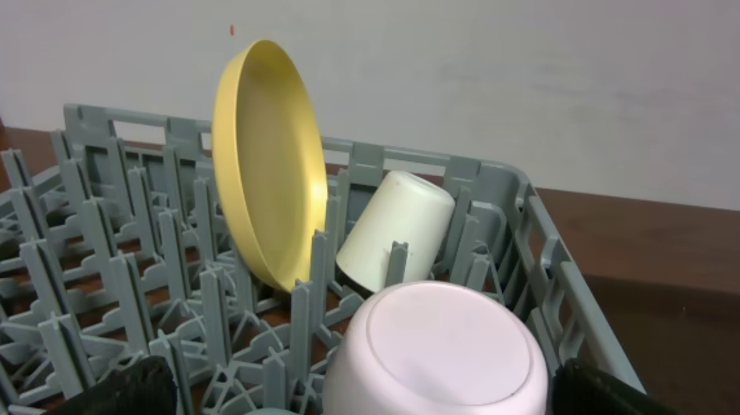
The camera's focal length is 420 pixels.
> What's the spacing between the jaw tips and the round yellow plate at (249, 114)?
Around 0.249 m
